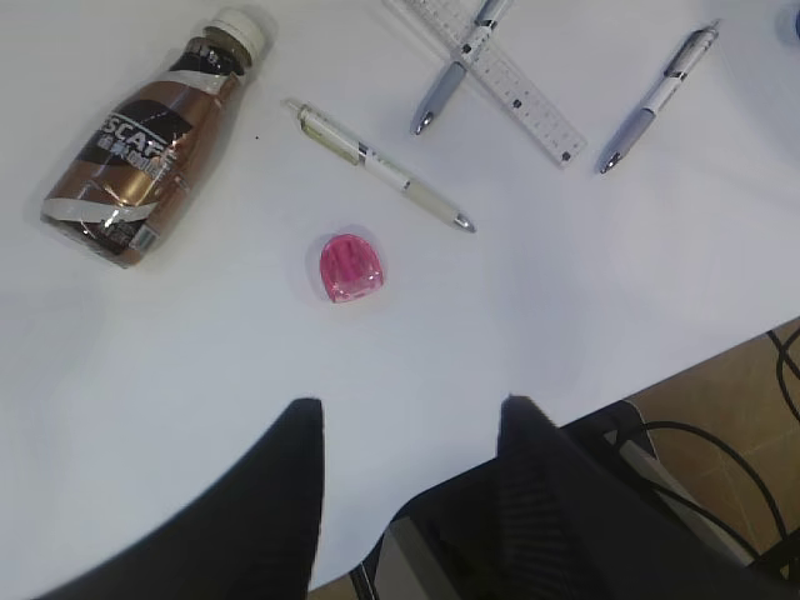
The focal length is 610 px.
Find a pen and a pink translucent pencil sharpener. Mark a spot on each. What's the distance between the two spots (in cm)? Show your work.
Pen: pixel (318, 125), depth ≈ 39.8 cm
Pink translucent pencil sharpener: pixel (351, 269), depth ≈ 38.4 cm
Difference in the image plane ≈ 9.6 cm
Depth difference = 39.8 − 38.4 = 1.4 cm
Distance = √(difference in the image plane² + depth difference²) = √(9.6² + 1.4²) = 9.7 cm
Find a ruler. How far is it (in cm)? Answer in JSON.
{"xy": [570, 140], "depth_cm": 42.9}
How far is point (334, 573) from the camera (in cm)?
37.9
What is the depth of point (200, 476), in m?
0.37
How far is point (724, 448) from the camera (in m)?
1.31
